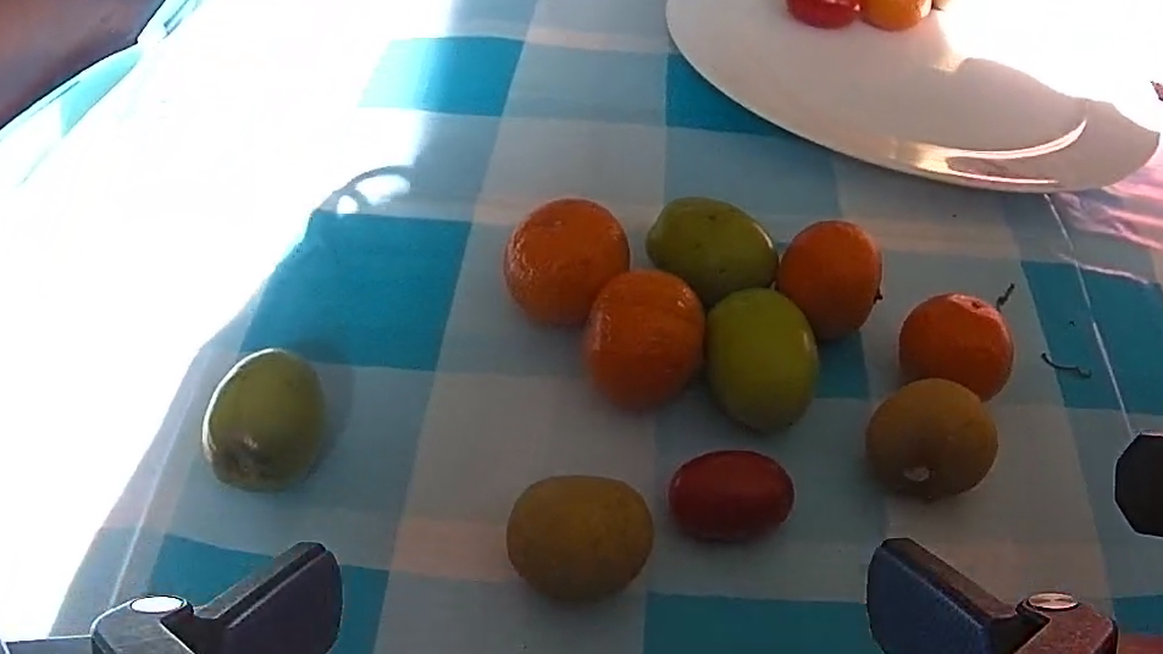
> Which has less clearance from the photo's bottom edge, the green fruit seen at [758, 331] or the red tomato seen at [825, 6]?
the green fruit
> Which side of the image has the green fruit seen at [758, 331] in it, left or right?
right
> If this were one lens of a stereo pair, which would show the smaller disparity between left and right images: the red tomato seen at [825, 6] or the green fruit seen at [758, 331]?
the red tomato
